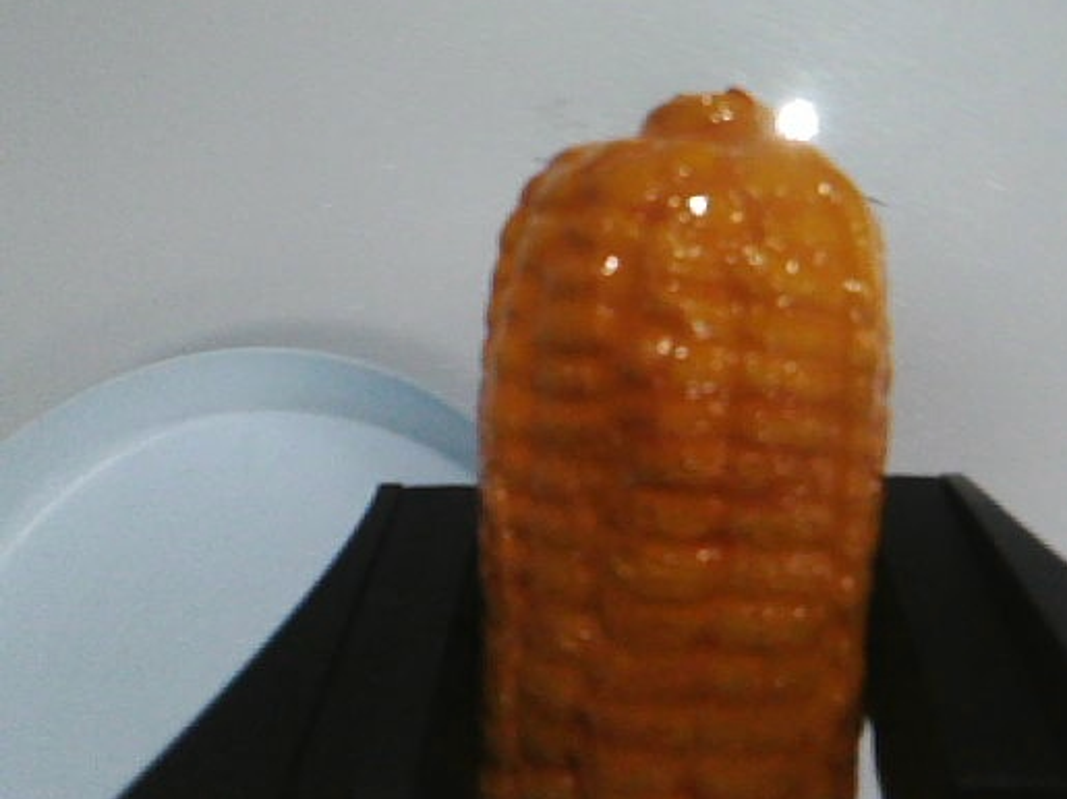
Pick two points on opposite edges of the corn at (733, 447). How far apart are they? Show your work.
Physical size ≈ 3.9 cm
Endpoints: (481, 447), (885, 447)
Size in pixels = 885 - 481 = 404 px
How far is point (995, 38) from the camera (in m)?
0.297
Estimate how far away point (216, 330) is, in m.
0.278
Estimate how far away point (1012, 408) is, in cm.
26.3
